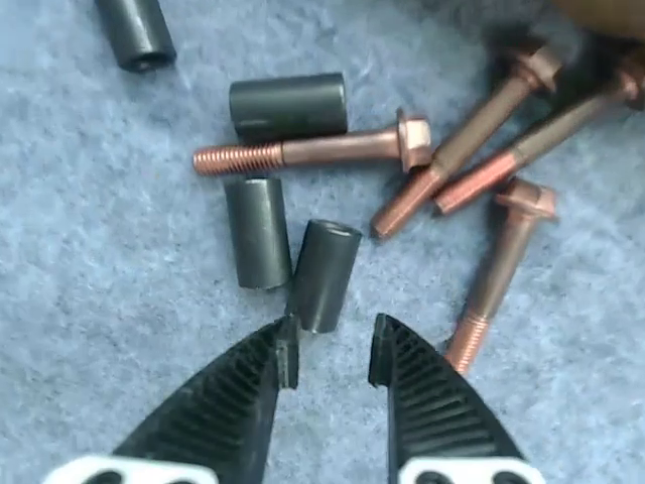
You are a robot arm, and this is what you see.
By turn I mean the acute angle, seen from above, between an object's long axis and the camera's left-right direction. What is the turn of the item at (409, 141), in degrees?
1
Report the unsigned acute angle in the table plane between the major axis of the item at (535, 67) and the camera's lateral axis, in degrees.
45
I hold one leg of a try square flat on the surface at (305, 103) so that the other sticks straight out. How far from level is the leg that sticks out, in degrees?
81
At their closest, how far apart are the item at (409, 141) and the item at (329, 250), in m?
0.016
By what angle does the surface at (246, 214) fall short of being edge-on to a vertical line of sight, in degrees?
74
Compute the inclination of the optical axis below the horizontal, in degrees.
80
